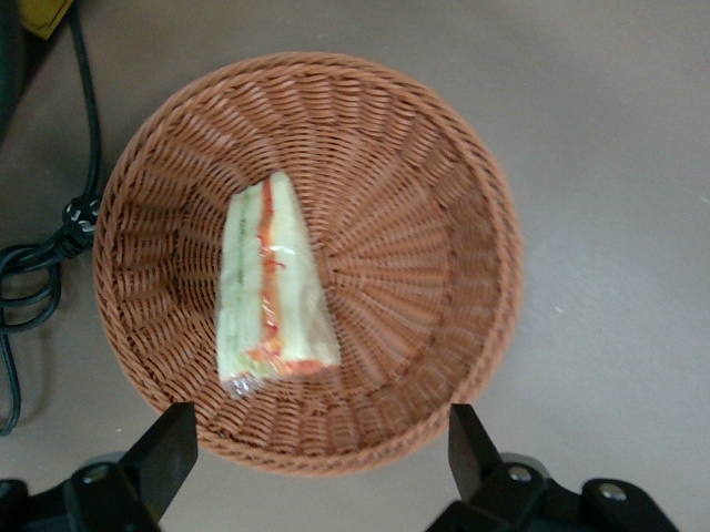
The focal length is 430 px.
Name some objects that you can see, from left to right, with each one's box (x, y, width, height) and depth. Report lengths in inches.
1. brown wicker basket: [94, 53, 429, 422]; 12.8 in
2. wrapped sandwich: [216, 172, 123, 225]; 9.2 in

